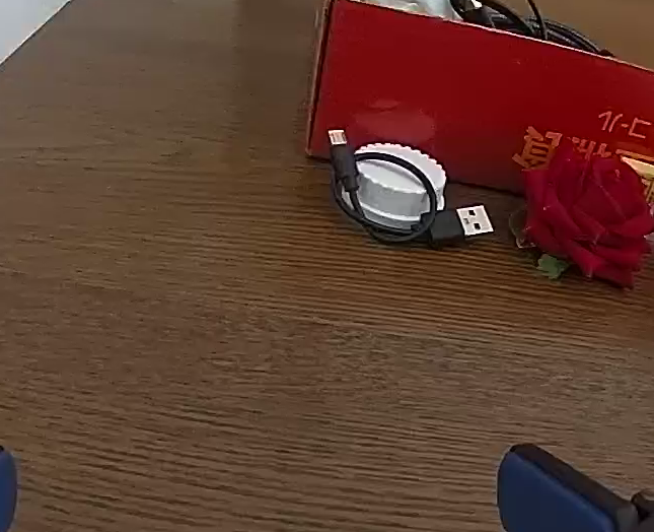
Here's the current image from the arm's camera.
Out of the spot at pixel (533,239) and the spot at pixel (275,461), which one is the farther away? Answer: Probably the spot at pixel (533,239).
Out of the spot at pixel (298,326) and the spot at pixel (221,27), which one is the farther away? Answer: Probably the spot at pixel (221,27).
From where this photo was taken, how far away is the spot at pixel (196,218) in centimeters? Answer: Around 27.1 cm.
